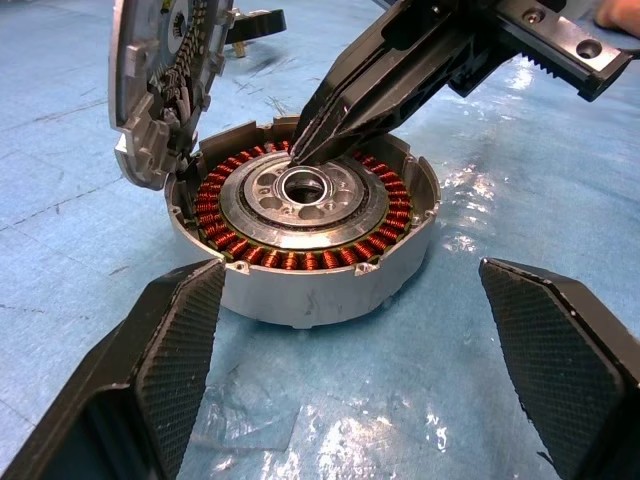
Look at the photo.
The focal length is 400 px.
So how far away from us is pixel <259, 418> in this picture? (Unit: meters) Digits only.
0.105
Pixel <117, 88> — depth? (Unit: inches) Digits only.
3.6
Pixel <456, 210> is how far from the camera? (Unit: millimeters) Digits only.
177
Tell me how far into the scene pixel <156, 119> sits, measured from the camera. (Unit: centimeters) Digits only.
11.1
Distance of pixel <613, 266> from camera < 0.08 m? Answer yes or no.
no
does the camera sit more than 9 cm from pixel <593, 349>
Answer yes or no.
no
